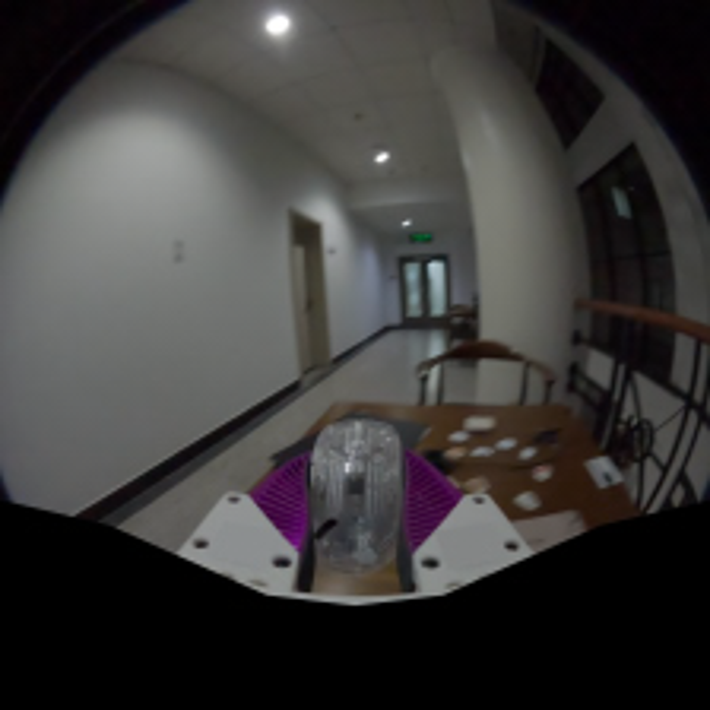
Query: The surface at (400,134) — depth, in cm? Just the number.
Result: 262.1
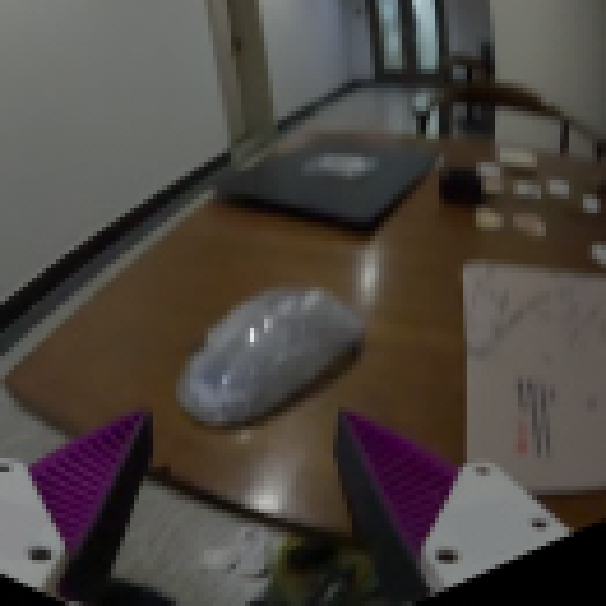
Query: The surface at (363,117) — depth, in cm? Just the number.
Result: 428.9
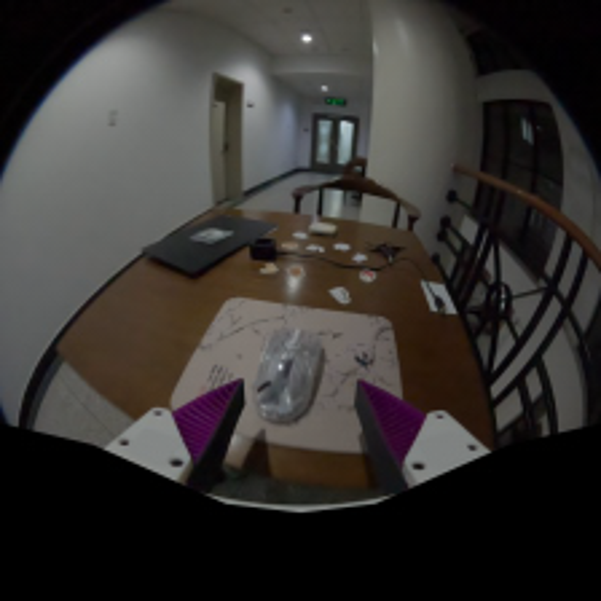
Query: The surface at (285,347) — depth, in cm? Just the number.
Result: 25.7
